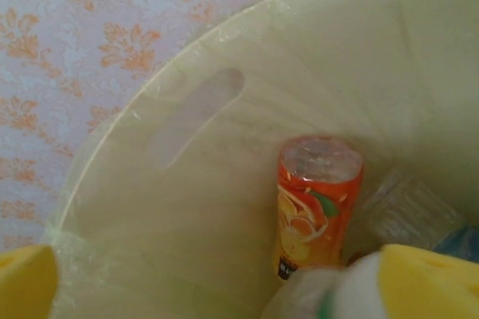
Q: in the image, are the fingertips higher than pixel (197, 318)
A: yes
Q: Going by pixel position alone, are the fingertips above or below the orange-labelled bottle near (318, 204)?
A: below
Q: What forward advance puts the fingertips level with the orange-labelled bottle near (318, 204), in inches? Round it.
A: 5 in
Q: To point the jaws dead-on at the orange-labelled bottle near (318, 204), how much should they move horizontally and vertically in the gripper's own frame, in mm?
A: right: 73 mm, down: 89 mm
